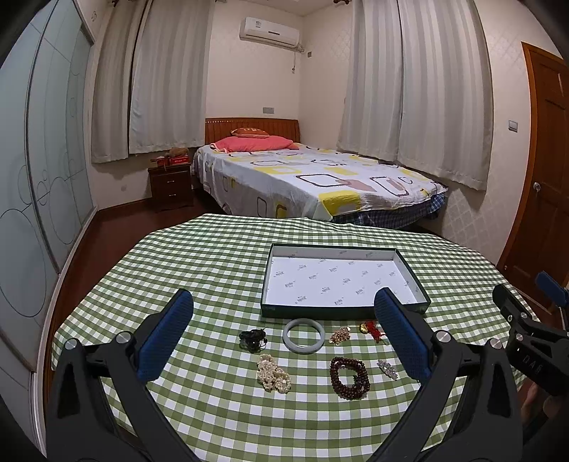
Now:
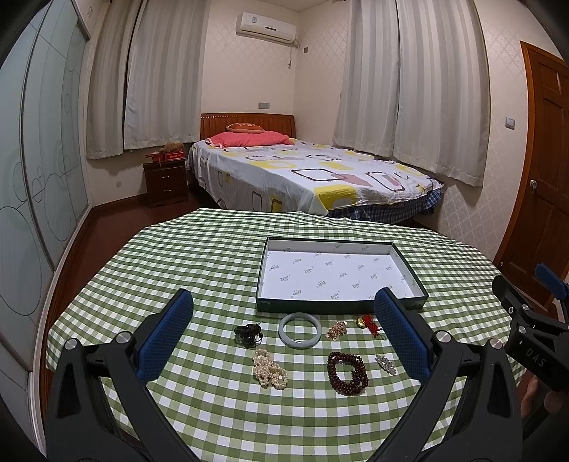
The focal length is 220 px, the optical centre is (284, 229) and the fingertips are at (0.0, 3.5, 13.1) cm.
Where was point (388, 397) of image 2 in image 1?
[389, 401]
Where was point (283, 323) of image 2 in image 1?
[287, 329]
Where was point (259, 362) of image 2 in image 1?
[263, 367]
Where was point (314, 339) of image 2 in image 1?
[318, 345]
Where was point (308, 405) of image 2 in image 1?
[310, 409]
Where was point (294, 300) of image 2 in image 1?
[299, 306]
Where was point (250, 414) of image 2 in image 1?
[254, 417]
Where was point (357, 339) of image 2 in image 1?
[360, 345]
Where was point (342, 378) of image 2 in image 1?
[344, 383]
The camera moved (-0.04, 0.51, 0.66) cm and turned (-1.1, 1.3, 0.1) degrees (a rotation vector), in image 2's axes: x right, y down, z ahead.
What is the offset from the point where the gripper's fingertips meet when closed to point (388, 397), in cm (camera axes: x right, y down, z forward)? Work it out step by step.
In image 1: (389, 401)
Lens distortion: too large to triangulate
Depth by eye ≈ 20.9 cm
Right of the camera ≈ 14.3 cm
Down from the camera ≈ 23.0 cm
Offset = (right, down, depth) − fingertips = (14.3, 23.0, 20.9) − (0.0, 3.5, 13.1) = (14.3, 19.5, 7.8) cm
Between the fingers? no
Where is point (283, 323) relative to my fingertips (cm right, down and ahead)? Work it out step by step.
In image 1: (287, 329)
Lens distortion: small
Corrected for the turn = (287, 329) rotated by (1.1, -1.3, -0.1) degrees = (282, 324)
Parallax in x = 282 − 283 = -1 px, too small to triangulate
Depth by eye ≈ 33.0 cm
Right of the camera ≈ -0.1 cm
Down from the camera ≈ 15.2 cm
Offset = (right, down, depth) − fingertips = (-0.1, 15.2, 33.0) − (0.0, 3.5, 13.1) = (-0.1, 11.7, 19.9) cm
Between the fingers? no
